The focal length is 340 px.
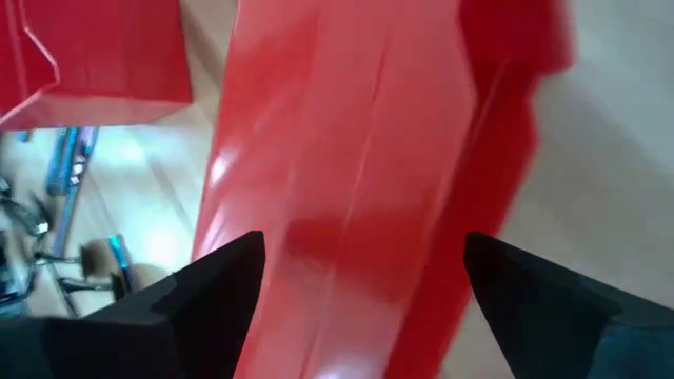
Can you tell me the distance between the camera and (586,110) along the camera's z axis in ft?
0.457

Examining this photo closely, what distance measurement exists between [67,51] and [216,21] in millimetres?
97

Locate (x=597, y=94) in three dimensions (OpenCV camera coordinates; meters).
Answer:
(0.106, -0.038, 0.137)

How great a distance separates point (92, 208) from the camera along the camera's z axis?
377 millimetres

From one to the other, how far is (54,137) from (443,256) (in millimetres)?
473

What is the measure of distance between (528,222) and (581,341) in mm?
98

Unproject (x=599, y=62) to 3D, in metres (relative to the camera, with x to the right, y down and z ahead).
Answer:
(0.106, -0.050, 0.136)

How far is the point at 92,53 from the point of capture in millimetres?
203

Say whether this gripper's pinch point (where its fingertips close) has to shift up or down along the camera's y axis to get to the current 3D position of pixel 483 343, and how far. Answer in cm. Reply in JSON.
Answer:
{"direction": "down", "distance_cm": 5.8}

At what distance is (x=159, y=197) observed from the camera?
30.6 cm

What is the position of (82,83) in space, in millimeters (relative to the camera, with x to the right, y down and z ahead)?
(-146, -60, 197)

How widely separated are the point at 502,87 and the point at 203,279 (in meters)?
0.145

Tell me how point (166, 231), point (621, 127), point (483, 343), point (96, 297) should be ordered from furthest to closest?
point (96, 297) → point (166, 231) → point (483, 343) → point (621, 127)

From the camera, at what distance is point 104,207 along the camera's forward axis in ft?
1.188

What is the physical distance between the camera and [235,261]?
0.082 m

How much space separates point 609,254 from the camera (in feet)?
0.452

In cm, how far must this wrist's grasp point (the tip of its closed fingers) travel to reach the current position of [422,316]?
8.7

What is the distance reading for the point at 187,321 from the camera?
61 millimetres

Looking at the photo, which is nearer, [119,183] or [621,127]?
[621,127]

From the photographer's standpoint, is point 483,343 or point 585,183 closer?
point 585,183

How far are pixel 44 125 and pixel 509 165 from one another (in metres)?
0.291

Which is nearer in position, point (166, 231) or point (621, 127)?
point (621, 127)

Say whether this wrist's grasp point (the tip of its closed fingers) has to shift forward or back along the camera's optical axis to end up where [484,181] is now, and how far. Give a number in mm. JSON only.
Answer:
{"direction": "forward", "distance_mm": 48}

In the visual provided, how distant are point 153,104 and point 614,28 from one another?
26.6 cm

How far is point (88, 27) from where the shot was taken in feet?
0.668

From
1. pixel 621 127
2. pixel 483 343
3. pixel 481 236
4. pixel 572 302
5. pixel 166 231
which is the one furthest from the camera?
pixel 166 231

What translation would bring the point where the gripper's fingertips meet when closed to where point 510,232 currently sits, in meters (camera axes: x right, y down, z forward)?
(0.069, 0.002, 0.047)
